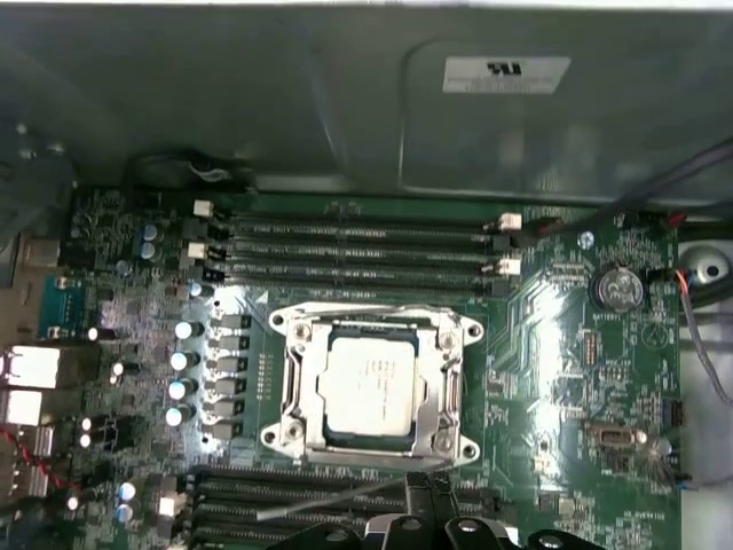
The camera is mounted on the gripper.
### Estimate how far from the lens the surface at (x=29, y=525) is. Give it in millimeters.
About 213 millimeters

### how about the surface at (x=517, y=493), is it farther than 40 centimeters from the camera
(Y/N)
N

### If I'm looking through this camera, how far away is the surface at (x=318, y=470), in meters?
About 0.215 meters

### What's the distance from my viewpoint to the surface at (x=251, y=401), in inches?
About 8.7 inches

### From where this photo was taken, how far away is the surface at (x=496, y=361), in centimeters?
About 21.6 centimeters

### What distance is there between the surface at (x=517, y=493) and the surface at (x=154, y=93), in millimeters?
About 221 millimeters

